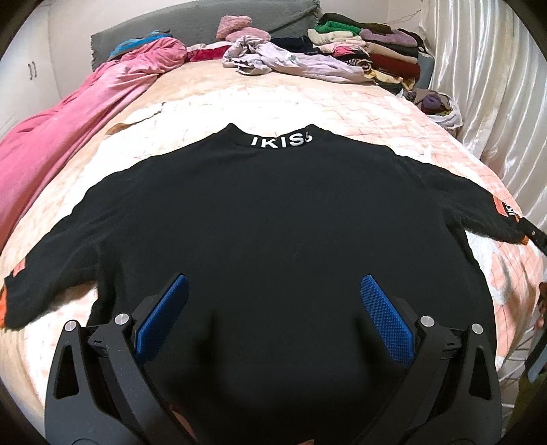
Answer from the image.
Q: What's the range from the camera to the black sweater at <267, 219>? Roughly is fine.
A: About 8 inches.
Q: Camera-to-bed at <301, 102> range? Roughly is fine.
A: About 17 inches.
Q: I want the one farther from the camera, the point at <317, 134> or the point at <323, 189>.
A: The point at <317, 134>.
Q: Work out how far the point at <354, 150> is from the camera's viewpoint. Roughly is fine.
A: About 11 inches.
